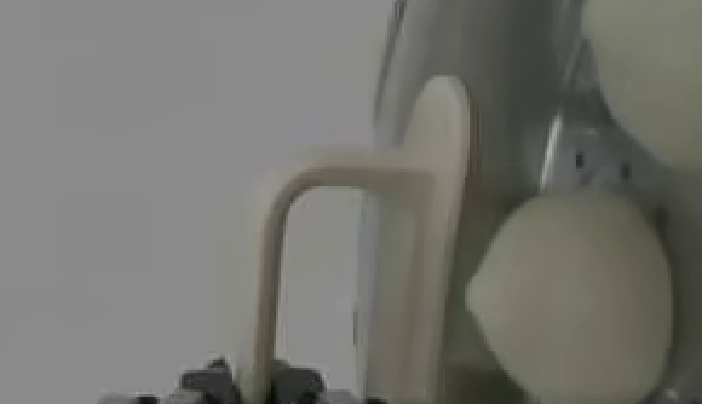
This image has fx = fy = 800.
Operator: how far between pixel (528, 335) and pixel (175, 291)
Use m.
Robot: Around 0.28 m
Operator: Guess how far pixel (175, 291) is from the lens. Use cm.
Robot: Around 50 cm
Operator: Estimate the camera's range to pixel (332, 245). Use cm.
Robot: Around 52 cm
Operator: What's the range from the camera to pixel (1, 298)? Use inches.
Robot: Around 19 in
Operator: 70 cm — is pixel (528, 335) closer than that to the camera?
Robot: Yes
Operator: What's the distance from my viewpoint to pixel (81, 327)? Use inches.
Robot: Around 19 in
